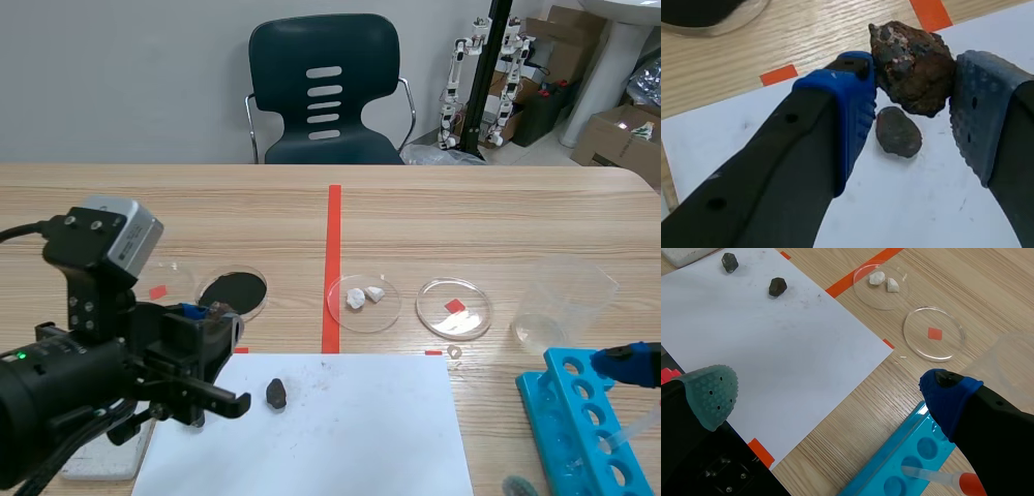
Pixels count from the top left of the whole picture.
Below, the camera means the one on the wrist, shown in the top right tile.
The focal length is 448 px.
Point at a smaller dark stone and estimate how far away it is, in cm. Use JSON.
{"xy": [897, 133], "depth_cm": 23.3}
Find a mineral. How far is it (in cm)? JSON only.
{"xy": [912, 68], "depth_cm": 14.3}
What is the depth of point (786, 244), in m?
0.09
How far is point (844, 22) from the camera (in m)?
0.27
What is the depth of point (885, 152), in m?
0.24
